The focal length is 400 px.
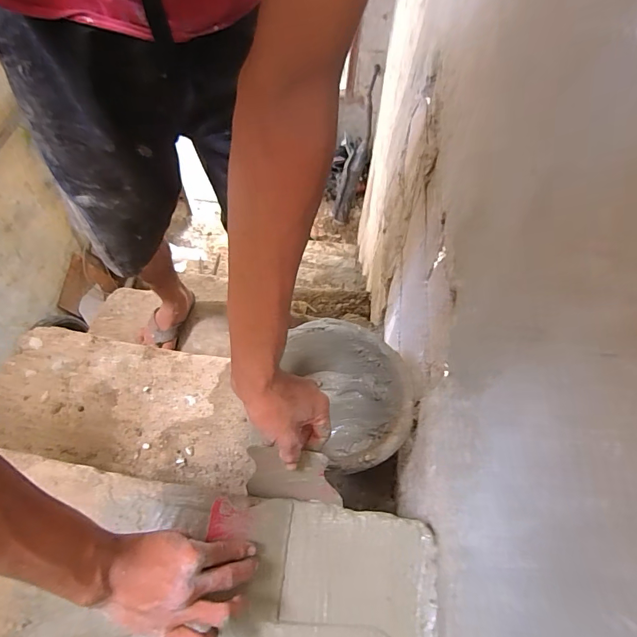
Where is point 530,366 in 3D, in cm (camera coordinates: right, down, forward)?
(17.3, 4.0, 35.6)

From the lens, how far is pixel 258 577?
455mm

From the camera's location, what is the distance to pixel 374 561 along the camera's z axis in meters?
0.485

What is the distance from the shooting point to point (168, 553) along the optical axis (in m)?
0.374

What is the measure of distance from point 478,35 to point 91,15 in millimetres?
576

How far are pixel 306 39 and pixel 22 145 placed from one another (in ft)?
6.868

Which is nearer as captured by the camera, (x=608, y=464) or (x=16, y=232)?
(x=608, y=464)

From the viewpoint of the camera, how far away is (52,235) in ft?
6.710

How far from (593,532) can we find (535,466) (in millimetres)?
71

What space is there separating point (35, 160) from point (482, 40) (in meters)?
2.050

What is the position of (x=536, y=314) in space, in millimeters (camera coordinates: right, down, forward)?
(180, -2, 363)

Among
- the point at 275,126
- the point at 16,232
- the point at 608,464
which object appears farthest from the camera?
the point at 16,232

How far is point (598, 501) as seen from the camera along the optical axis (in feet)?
0.826

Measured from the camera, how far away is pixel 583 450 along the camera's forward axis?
0.891 feet

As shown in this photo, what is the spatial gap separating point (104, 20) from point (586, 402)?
592mm

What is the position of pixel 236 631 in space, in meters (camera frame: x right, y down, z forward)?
(-0.093, 0.344, 0.429)

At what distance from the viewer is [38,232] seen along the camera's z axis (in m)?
1.940

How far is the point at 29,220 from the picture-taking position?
186.8 centimetres

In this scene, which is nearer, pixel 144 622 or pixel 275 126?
pixel 275 126

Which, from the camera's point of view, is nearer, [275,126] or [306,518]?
[275,126]

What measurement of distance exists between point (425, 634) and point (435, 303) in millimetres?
465

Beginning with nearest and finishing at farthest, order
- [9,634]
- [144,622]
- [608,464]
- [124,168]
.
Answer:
[608,464]
[144,622]
[9,634]
[124,168]

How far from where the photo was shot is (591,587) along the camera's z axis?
0.808 feet
